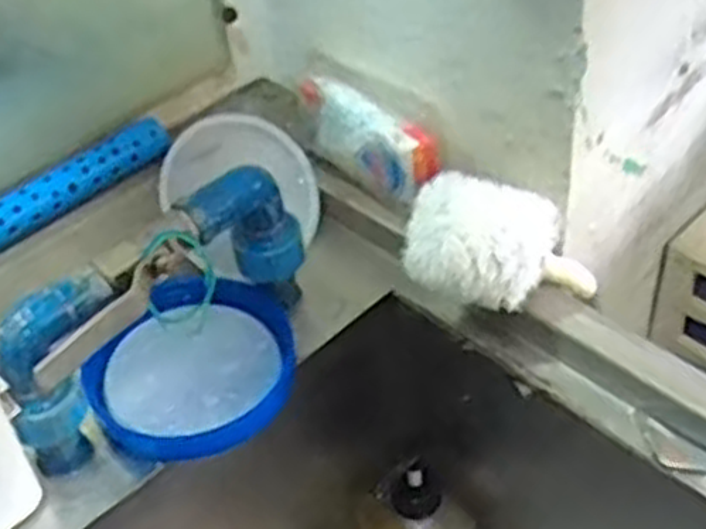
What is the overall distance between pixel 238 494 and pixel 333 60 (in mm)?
419

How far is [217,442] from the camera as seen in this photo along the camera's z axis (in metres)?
0.565

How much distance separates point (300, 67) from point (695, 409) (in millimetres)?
355

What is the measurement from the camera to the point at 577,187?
1.906 ft

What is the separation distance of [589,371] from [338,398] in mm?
252

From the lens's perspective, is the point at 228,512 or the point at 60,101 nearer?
the point at 60,101

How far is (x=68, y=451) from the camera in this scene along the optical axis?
1.819ft

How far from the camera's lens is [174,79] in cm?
67.4

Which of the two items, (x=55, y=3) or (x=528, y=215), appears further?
(x=55, y=3)

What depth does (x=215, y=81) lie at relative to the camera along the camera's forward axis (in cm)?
69.9

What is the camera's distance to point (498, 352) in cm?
60.0

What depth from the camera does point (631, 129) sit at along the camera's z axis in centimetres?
61.0

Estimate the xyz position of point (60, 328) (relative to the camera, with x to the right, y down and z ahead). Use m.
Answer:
(-0.149, 0.033, 0.502)

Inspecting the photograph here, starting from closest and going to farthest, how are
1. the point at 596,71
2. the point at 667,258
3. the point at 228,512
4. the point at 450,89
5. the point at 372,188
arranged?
the point at 596,71
the point at 450,89
the point at 372,188
the point at 667,258
the point at 228,512

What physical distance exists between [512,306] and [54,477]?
282mm

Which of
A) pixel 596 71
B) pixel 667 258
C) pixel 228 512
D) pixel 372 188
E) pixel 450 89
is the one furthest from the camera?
pixel 228 512

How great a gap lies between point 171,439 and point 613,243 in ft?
1.043

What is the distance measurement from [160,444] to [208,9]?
0.943 ft

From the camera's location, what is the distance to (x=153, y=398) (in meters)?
0.578

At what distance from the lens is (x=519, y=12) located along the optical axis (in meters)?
0.518

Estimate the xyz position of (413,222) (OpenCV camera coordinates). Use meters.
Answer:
(0.036, -0.025, 0.578)

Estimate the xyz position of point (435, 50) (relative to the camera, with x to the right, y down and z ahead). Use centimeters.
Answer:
(4.9, -12.8, 58.7)
